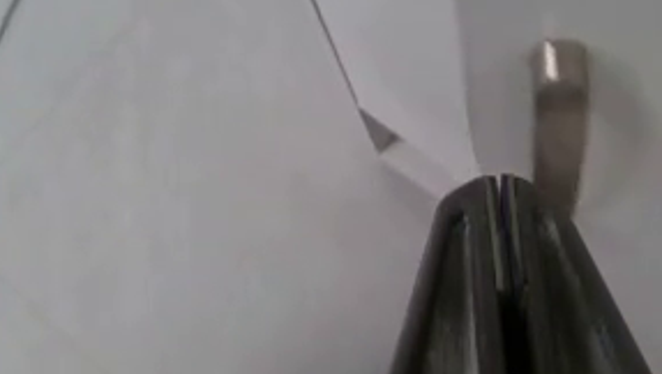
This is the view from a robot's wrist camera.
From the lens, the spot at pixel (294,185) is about 108 centimeters away.
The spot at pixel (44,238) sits 117 centimeters from the camera.
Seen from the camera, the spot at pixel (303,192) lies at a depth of 107 centimeters.
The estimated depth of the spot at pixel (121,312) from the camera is 110 centimeters.
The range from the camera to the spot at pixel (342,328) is 100 centimeters.
